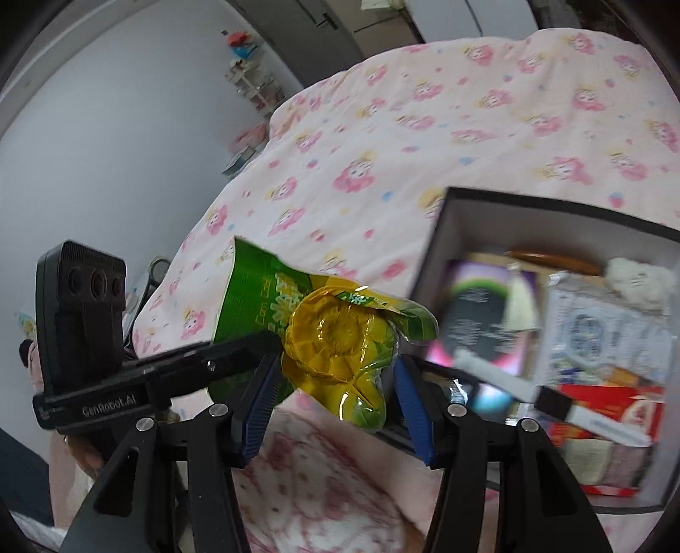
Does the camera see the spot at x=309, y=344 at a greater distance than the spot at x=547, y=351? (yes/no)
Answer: no
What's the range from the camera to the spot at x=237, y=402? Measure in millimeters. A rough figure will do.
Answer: I'd estimate 76 mm.
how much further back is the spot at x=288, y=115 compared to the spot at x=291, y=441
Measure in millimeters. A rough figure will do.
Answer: Estimated 686 mm.
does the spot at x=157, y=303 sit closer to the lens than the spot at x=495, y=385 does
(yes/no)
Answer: no
